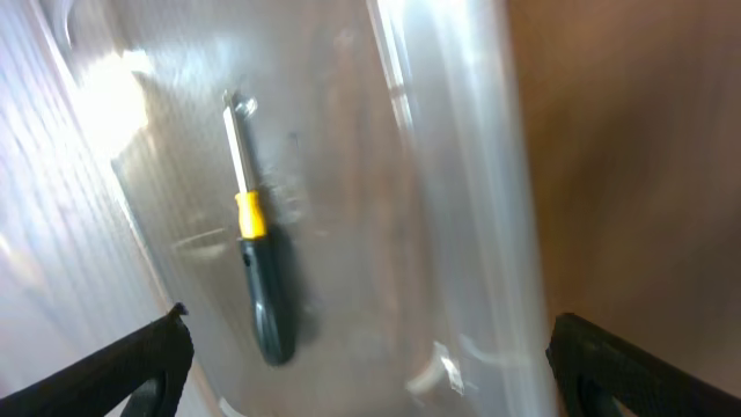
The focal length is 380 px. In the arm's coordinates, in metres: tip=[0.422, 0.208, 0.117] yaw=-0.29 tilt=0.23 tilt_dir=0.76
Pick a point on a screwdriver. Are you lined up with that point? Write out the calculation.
Screwdriver: at (273, 324)
Where the gripper would land: (343, 217)
Error right in the image ≈ -0.041 m
Error up in the image ≈ -0.059 m
Image right, in the arm's axes = (cos(yaw), sin(yaw)) = (cos(-0.29), sin(-0.29)) = (0.958, -0.286)
Image up, in the arm's axes = (-sin(yaw), cos(yaw)) = (0.286, 0.958)
Move = error right * image right + error up * image up = -0.041 * (0.958, -0.286) + (-0.059) * (0.286, 0.958) = (-0.056, -0.045) m
Target = tip + move = (0.422, 0.208) + (-0.056, -0.045) = (0.366, 0.163) m
Length of the move = sqrt((-0.056)^2 + (-0.045)^2) = 0.072 m
Lined up (within 0.02 m)? 0.072 >= 0.02, so no
